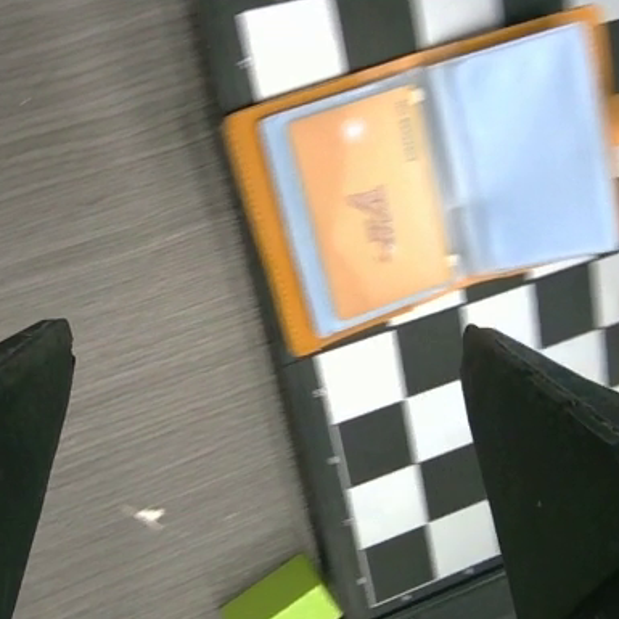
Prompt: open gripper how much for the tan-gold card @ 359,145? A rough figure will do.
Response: 6 centimetres

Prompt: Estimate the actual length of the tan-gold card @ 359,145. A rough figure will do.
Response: 8 centimetres

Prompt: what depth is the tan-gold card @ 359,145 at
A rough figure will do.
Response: 27 centimetres

